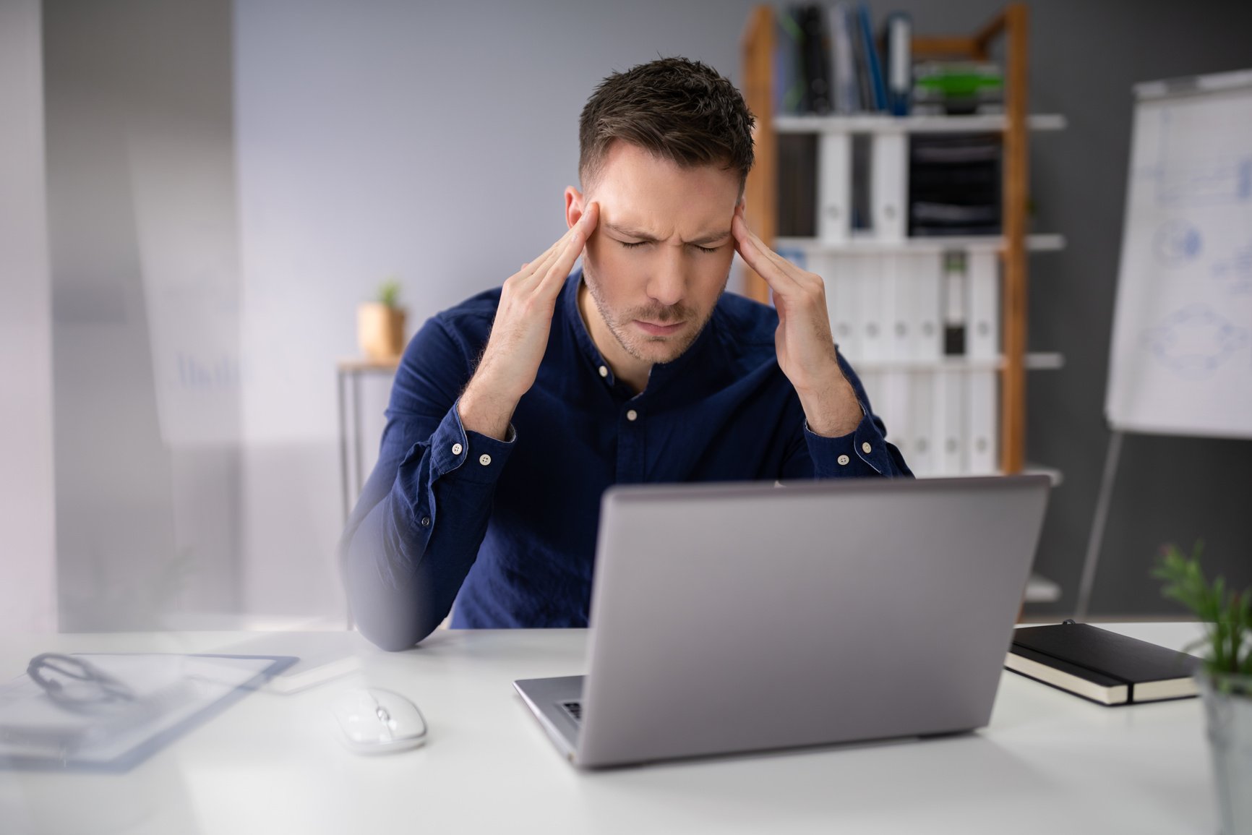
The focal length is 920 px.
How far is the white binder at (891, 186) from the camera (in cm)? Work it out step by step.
Edges: (889, 132), (888, 240)
Physical size ≈ 33.6 cm
Size in pixels = √((889 − 888)² + (240 − 132)²) = 108 px
Depth = focal length × physical size ÷ size in pixels = 920 × 33.6 ÷ 108 = 286.2 cm
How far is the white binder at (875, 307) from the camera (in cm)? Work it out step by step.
Edges: (877, 253), (877, 361)
Physical size ≈ 34.2 cm
Size in pixels = 361 − 253 = 108 px
Depth = focal length × physical size ÷ size in pixels = 920 × 34.2 ÷ 108 = 291.3 cm
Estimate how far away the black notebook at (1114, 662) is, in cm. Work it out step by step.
Edges: (1012, 639), (1197, 694)
Physical size ≈ 19.1 cm
Size in pixels = √((1197 − 1012)² + (694 − 639)²) = 193 px
Depth = focal length × physical size ÷ size in pixels = 920 × 19.1 ÷ 193 = 91.0 cm
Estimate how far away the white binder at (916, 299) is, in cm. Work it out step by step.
Edges: (919, 250), (919, 360)
Physical size ≈ 34.9 cm
Size in pixels = 360 − 250 = 110 px
Depth = focal length × physical size ÷ size in pixels = 920 × 34.9 ÷ 110 = 291.9 cm
